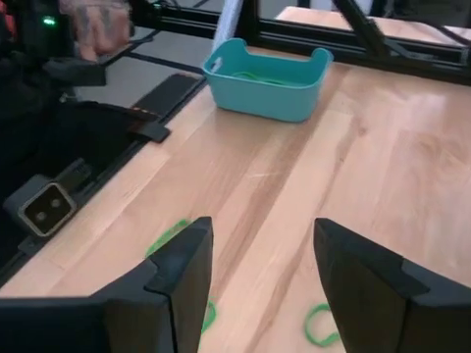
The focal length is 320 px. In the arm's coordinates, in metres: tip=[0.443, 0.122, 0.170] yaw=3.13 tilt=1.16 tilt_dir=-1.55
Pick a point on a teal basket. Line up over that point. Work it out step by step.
Teal basket: at (266, 86)
Where the gripper would land: below the picture
Error right in the picture ≈ 0.021 m
Error up in the picture ≈ 0.276 m
Picture right, in the arm's axes = (cos(yaw), sin(yaw)) = (cos(3.13), sin(3.13)) = (-1.000, 0.012)
Picture up, in the arm's axes = (-sin(yaw), cos(yaw)) = (-0.012, -1.000)
Move = error right × picture right + error up × picture up = 0.021 × (-1.000, 0.012) + 0.276 × (-0.012, -1.000) = (-0.024, -0.276) m
New position = tip + move = (0.443, 0.122) + (-0.024, -0.276) = (0.419, -0.154) m
Length of the move = √((-0.024)² + (-0.276)²) = 0.277 m
Lined up to begin with (within 0.02 m)? 0.277 ≥ 0.02, so no
